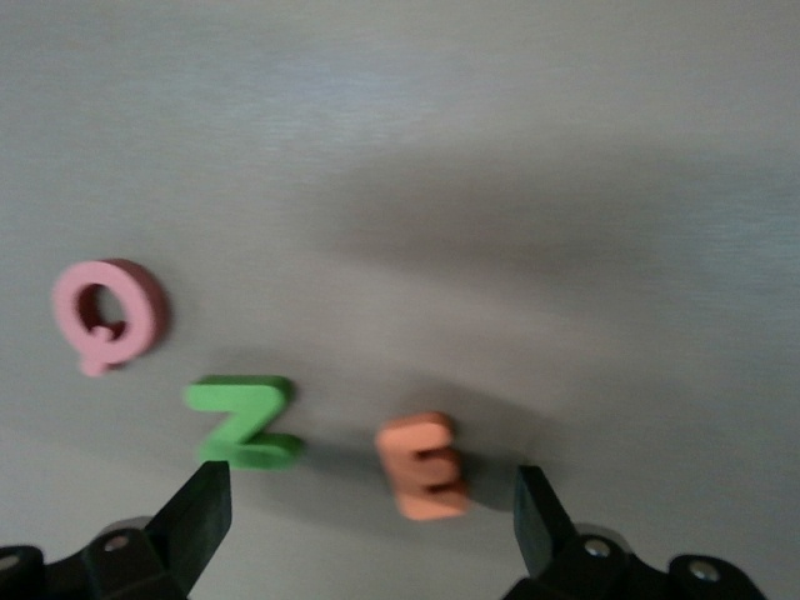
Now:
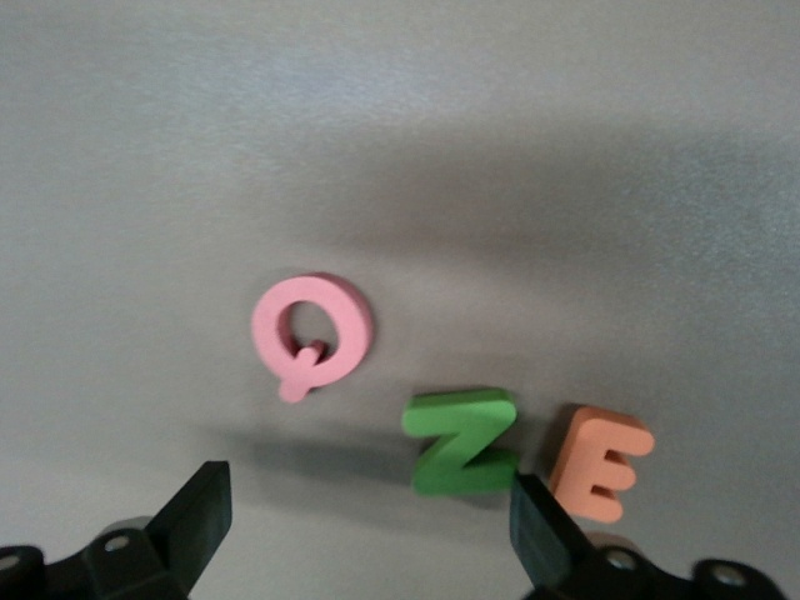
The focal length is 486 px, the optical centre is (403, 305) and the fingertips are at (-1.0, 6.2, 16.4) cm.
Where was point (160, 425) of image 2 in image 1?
out of view
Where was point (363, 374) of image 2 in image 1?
[160, 355]
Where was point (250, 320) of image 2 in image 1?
[49, 297]
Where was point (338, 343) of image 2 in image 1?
[129, 325]
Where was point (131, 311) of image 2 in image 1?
out of view
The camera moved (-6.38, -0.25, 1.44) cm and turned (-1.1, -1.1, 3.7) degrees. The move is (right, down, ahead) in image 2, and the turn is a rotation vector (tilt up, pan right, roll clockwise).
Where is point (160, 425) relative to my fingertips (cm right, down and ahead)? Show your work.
Same point in image 1: out of view, so can't triangulate
Estimated depth ≈ 16.0 cm
Right of the camera = (x - centre x) * depth / focal length = (160 - 403) * 16.0 / 486 = -8.0 cm
Down from the camera = (y - centre y) * depth / focal length = (425 - 305) * 16.0 / 486 = 4.0 cm
Offset = (right, down, depth) - fingertips = (-8.0, 4.0, 16.0) - (-1.0, 6.2, 16.4) = (-7.0, -2.2, -0.4) cm
Between the fingers? no
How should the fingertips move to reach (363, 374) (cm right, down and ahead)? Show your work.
Same point in image 1: (160, 355)
Lens distortion: small
Corrected for the turn = (160, 355) rotated by (1.1, 1.1, -3.7) degrees = (175, 360)
Parallax in x = 175 - 363 = -188 px
Pixels from centre = 175 - 403 = -228 px
Depth = (focal length * move right - pixels from centre * move ahead) / parallax = (486 * (-6.38) - (-228) * 1.44) / (-188) = (-3100.68 - (-328.32)) / (-188) = -2772.36 / (-188) = 14.7 cm
Right of the camera = (x - centre x) * depth / focal length = (363 - 403) * 14.7 / 486 = -1.2 cm
Down from the camera = (y - centre y) * depth / focal length = (374 - 305) * 14.7 / 486 = 2.1 cm
Offset = (right, down, depth) - fingertips = (-1.2, 2.1, 14.7) - (-1.0, 6.2, 16.4) = (-0.2, -4.1, -1.7) cm
Between the fingers? no
